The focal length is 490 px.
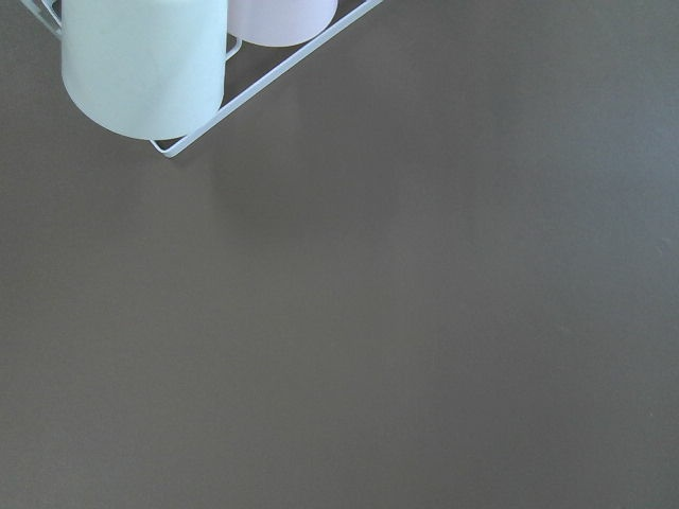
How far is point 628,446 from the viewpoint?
0.35 meters

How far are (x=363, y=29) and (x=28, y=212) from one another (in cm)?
25.6

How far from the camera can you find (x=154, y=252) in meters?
0.33

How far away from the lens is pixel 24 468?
31.6 cm

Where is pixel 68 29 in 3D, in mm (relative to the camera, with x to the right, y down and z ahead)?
(-121, -102, 218)

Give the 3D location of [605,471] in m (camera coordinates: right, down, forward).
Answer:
(0.188, 0.152, 0.349)

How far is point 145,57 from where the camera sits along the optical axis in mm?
215

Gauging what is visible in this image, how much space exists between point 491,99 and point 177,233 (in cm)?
23.7

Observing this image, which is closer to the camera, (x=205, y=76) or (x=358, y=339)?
(x=205, y=76)

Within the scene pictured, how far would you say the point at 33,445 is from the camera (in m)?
0.32

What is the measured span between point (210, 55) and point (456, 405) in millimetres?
266

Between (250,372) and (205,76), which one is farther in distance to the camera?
(250,372)

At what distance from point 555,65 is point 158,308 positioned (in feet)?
1.07

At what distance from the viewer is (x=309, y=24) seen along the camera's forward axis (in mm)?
310

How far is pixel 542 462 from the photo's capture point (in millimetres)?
345

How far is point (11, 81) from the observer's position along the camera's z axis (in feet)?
1.06

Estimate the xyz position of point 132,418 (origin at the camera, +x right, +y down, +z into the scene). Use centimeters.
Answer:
(-13.6, 10.5, 32.3)

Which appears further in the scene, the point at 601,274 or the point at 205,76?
the point at 601,274

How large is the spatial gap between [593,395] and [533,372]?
1.87 inches

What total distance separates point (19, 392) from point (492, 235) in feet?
1.09

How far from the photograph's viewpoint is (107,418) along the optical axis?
32.2 centimetres
